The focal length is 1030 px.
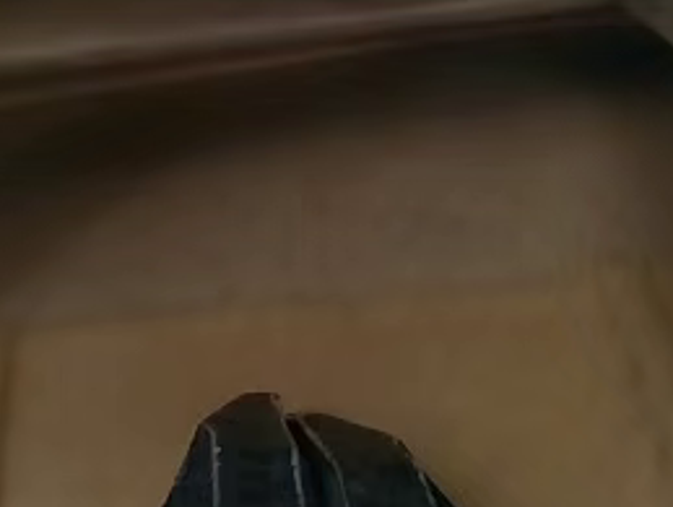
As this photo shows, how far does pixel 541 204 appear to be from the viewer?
0.434 feet

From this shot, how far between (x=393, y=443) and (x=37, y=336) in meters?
0.053

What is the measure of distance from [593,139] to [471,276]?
29mm

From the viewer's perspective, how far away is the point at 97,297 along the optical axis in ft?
0.398

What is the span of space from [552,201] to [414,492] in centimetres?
6.5

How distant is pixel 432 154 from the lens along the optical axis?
13.9cm

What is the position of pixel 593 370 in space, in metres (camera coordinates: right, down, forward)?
(0.028, 0.013, 0.115)

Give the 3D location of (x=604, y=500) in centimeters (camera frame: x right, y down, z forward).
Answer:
(2.6, 2.4, 10.3)

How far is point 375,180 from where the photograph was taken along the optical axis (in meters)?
0.136

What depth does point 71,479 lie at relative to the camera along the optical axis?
10.3cm

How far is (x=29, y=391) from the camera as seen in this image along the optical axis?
11.1cm

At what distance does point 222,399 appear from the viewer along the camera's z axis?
110 millimetres

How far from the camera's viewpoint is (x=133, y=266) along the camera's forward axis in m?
0.126

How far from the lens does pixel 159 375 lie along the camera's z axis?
0.371 feet

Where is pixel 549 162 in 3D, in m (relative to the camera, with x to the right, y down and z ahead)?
(0.027, -0.011, 0.137)
